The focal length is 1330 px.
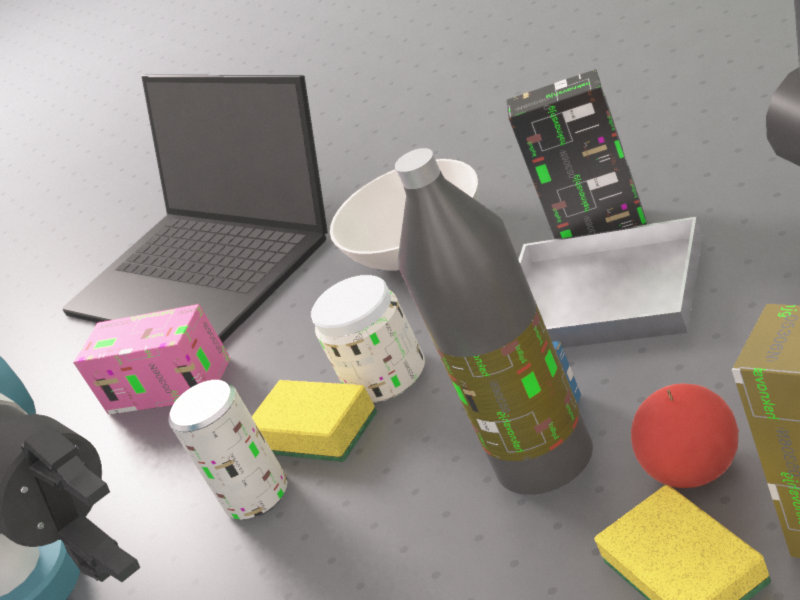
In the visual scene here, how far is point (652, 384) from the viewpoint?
1164 mm

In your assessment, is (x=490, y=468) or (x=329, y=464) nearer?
(x=490, y=468)

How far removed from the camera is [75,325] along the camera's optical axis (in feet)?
5.46

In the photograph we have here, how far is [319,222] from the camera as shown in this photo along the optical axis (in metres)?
1.58

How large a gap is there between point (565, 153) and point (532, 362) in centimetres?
33.2

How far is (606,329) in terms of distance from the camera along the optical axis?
1.23 meters

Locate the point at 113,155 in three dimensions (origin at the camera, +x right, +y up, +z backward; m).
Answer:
(-0.447, 0.225, -2.067)

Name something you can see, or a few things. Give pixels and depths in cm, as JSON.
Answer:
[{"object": "box", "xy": [576, 157], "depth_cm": 130.9}, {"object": "laptop", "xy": [219, 201], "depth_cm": 170.4}]

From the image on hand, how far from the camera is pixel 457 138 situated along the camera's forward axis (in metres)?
1.68

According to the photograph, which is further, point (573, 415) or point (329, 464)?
point (329, 464)

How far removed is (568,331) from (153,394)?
1.536ft

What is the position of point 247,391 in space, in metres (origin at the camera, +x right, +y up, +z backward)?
(-0.161, -0.096, -1.398)

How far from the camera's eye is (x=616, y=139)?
1297 mm

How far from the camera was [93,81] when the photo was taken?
2385mm

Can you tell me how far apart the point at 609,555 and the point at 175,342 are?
56.3 centimetres

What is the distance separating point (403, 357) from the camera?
1.27 metres

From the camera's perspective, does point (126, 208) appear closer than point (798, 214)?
No

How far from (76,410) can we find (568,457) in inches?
25.42
